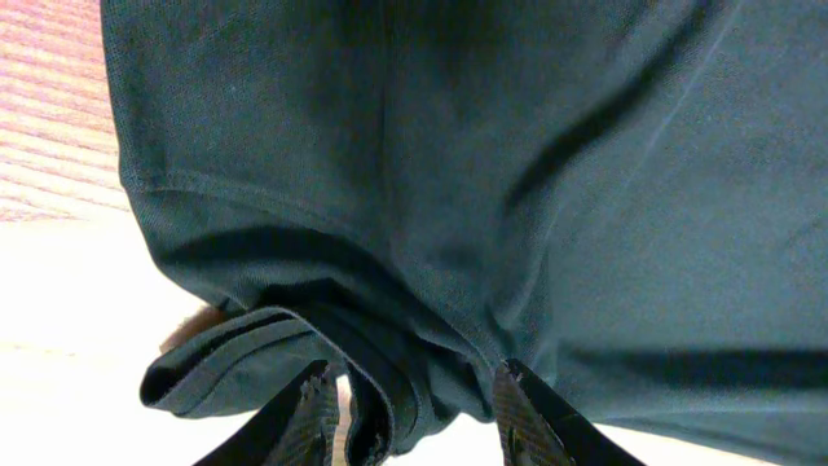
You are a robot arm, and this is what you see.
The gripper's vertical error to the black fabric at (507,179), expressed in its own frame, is 1.8 centimetres up.
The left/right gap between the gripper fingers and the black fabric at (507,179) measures 3.6 centimetres to the right.
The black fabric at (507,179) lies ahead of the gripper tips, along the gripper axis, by 8.8 centimetres.
